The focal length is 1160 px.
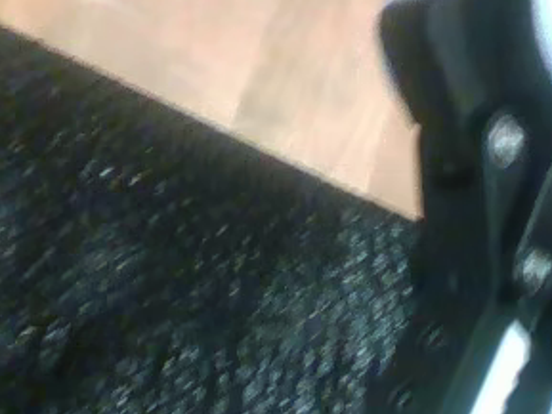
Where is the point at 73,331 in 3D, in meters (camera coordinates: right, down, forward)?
(-0.084, 0.052, 0.495)

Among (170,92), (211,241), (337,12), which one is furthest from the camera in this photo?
(337,12)

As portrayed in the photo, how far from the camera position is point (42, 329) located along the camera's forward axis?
49.0cm

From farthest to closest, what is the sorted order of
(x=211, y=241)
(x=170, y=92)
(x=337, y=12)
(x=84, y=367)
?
(x=337, y=12)
(x=170, y=92)
(x=211, y=241)
(x=84, y=367)

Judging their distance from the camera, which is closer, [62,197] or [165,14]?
[62,197]

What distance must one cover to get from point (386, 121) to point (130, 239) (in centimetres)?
25.6

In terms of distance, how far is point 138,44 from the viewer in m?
0.668

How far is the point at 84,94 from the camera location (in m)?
0.529

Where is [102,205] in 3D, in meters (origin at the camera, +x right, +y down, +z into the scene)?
(-0.075, 0.000, 0.516)

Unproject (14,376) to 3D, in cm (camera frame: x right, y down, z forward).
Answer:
(-10.5, 6.9, 48.0)

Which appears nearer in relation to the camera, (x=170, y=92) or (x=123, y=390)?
(x=123, y=390)

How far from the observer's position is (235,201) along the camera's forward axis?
21.35 inches

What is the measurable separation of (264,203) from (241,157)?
0.079 feet

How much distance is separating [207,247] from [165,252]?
2.0 cm

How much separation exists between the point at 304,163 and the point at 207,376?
0.207 metres

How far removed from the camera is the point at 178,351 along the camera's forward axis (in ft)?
1.672

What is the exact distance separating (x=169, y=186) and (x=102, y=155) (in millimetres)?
32

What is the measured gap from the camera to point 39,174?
0.509 metres

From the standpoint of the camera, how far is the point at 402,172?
2.357 feet

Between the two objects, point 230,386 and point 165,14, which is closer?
point 230,386

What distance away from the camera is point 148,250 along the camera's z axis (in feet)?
1.699

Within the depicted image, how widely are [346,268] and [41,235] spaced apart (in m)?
0.142

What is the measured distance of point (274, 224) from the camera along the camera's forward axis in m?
0.547
